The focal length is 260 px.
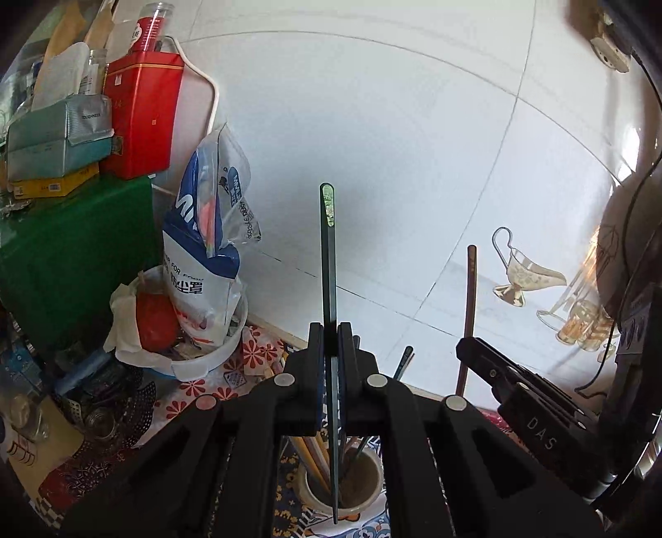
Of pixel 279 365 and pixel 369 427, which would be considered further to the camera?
pixel 279 365

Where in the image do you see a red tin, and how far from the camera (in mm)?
(141, 120), 234 mm

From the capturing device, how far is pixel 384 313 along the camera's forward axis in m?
0.33

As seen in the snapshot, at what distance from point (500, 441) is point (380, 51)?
0.30 metres

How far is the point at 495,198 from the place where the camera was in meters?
0.22

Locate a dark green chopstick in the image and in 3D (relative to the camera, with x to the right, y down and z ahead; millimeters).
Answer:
(327, 264), at (-2, -1, 134)

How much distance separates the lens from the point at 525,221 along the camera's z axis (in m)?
0.22

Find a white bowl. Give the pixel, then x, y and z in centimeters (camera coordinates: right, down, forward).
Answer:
(224, 351), at (-14.0, 11.2, 30.0)

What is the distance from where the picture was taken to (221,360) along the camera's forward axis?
303 millimetres

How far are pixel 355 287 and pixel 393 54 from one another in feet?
0.93

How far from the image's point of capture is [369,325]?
1.145 feet

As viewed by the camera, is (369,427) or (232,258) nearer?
(369,427)

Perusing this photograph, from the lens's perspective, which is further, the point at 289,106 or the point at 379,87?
the point at 289,106

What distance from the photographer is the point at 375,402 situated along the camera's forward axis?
2.87 inches

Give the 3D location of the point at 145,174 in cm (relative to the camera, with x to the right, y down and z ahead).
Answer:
(-28.1, -14.0, 29.0)

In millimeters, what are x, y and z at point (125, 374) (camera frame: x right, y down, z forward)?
(-276, 144, 233)

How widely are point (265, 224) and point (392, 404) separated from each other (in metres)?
0.30

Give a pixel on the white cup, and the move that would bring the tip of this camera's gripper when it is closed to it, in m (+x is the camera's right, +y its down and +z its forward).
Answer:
(363,483), offset (0.036, 0.211, 0.078)

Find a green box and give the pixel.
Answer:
(74, 257)

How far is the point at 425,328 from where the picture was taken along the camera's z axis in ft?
1.05

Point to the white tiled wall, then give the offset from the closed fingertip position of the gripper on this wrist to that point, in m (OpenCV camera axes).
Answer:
[393,144], offset (0.063, -0.159, 0.103)

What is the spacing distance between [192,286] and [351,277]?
191 mm

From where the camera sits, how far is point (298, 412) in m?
0.07
